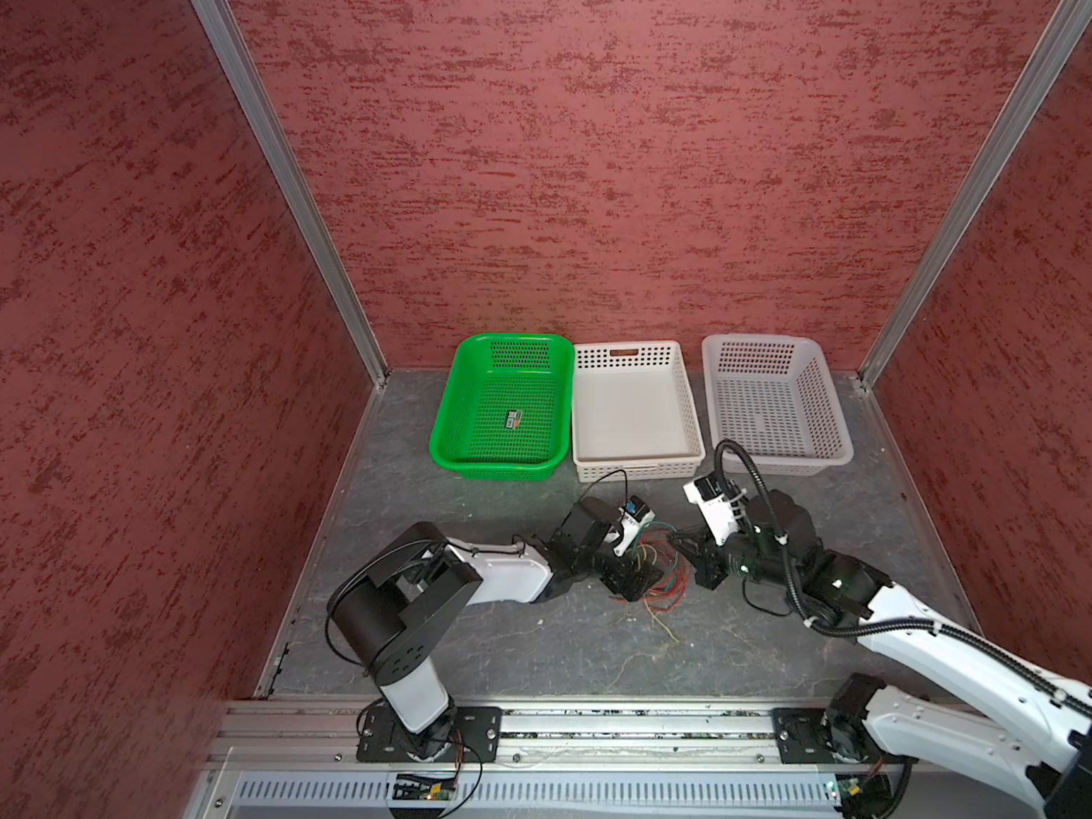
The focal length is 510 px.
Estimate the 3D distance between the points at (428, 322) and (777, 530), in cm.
92.2
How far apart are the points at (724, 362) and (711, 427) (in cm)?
26.5
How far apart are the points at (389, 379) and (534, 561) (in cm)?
80.1
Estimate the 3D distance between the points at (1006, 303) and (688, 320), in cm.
57.2
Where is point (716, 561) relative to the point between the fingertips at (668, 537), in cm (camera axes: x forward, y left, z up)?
-8.9, -5.2, -1.3
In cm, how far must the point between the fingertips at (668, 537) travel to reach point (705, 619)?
20.7
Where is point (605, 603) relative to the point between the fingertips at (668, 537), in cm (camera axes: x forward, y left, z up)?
11.9, 9.4, -14.2
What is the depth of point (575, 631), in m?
0.854
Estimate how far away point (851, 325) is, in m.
1.189
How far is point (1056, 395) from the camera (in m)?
0.770
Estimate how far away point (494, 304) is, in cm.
112.9
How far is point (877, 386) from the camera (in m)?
1.283
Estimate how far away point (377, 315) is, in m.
1.166
